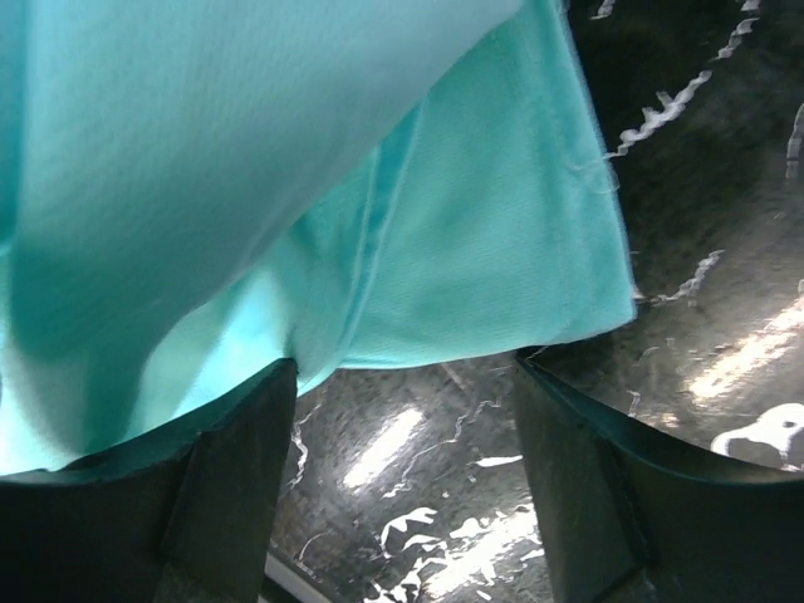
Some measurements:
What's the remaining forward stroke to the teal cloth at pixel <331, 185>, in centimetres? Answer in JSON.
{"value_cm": 1.9}

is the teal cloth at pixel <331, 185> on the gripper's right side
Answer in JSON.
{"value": false}

